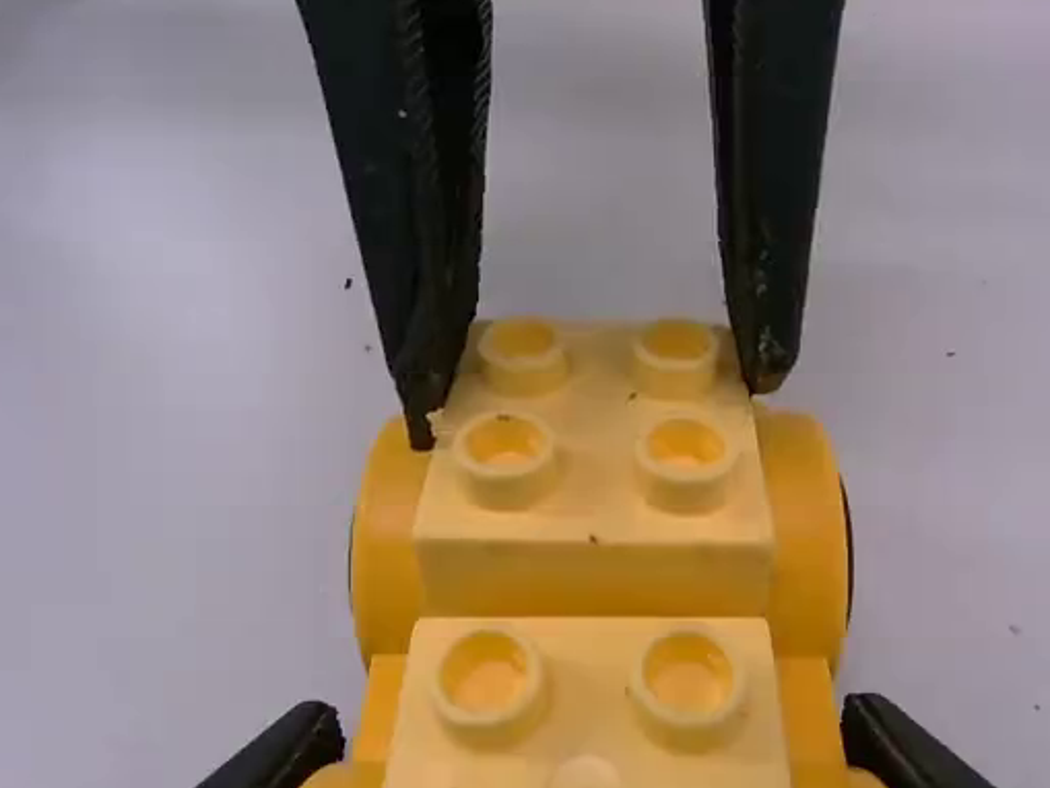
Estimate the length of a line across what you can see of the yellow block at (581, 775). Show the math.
True span ≈ 3.2 cm
Edges: (386, 775), (789, 775)
Apparent span = 789 - 386 = 403 px
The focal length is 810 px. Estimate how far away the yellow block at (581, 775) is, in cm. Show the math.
Depth = focal length × true span / apparent span = 810 × 3.2 / 403 = 6.4 cm
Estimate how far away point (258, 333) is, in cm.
16.9
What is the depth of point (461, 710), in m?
0.066
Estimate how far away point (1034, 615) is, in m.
0.117
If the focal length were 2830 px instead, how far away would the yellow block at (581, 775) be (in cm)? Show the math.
Depth = focal length × true span / apparent span = 2830 × 3.2 / 403 = 22.5 cm
